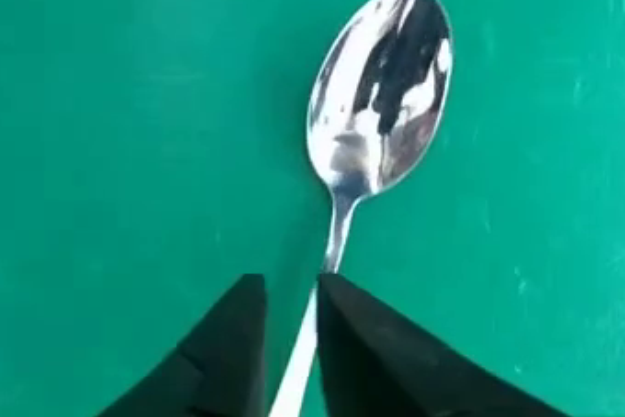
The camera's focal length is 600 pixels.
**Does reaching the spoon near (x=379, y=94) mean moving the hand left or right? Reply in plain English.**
Horizontally, the spoon near (x=379, y=94) is offset from the gripper to the right.

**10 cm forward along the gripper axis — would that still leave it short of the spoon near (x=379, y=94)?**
No.

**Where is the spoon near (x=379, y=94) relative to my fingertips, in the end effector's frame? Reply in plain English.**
Measured from the fingertips in the end effector's frame, the spoon near (x=379, y=94) lies 2.1 cm to the right, 3.0 cm up and 5.0 cm forward.

